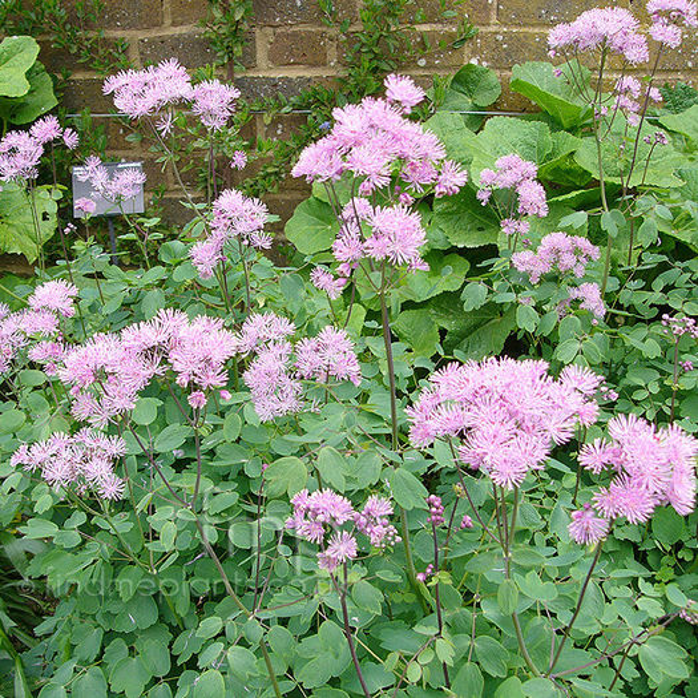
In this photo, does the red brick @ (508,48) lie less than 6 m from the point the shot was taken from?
yes
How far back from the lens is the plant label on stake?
2.11 m
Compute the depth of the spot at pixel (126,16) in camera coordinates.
2.48 m
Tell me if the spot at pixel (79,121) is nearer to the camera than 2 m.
no
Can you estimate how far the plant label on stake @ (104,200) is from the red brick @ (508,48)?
0.99 m
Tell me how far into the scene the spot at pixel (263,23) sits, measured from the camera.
2.43 m
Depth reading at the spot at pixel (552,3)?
2.42 m
